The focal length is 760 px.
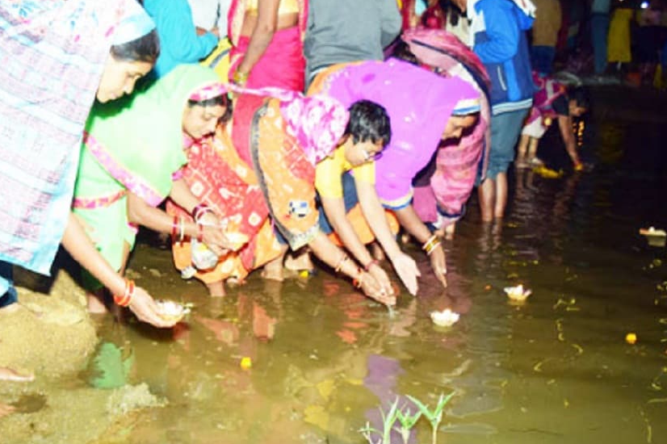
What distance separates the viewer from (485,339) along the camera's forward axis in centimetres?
393

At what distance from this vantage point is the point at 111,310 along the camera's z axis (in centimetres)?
383

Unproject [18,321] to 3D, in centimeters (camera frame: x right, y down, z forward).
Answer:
(-143, 45, 341)

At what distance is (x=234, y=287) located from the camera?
4426 millimetres

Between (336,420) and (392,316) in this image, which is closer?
(336,420)

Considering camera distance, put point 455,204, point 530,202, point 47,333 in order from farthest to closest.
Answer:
point 530,202, point 455,204, point 47,333

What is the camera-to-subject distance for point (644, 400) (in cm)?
336

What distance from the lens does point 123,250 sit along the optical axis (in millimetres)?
3648

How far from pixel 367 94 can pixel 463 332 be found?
150cm

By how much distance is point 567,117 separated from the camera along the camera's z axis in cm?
824

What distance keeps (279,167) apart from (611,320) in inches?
78.1

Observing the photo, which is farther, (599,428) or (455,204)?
(455,204)

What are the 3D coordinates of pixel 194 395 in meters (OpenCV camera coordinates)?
(-0.56, 0.70, 3.07)

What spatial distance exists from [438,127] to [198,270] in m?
1.61

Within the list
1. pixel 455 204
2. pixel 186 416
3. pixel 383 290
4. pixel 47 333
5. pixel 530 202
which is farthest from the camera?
pixel 530 202

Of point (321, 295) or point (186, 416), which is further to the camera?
point (321, 295)

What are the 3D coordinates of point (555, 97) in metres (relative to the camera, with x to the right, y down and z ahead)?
(2.32, -1.31, 8.14)

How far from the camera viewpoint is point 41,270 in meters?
2.58

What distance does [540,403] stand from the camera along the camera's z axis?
10.7ft

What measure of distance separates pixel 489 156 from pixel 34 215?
167 inches

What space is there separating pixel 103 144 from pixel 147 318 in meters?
0.93

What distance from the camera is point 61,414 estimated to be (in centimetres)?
278

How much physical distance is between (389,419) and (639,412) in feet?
3.95
